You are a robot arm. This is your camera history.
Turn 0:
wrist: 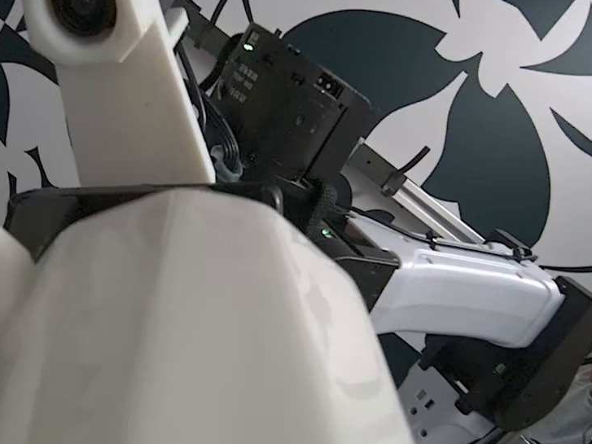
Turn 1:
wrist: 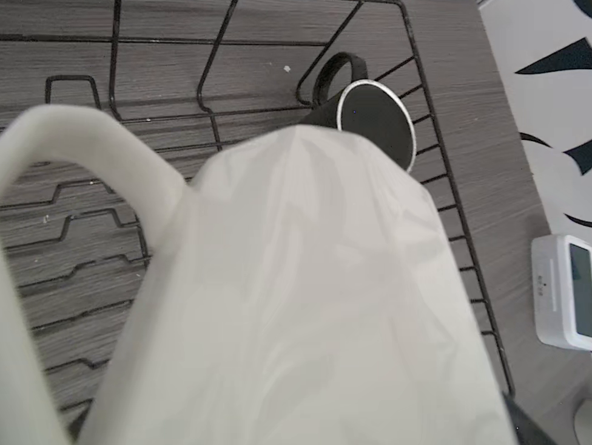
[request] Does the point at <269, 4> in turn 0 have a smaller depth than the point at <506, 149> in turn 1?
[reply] No.
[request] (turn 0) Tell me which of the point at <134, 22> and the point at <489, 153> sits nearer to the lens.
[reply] point at <134, 22>
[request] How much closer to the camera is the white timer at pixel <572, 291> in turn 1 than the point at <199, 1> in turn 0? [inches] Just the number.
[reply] 7.6
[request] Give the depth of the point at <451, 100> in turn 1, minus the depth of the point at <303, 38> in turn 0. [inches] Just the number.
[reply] -7.5
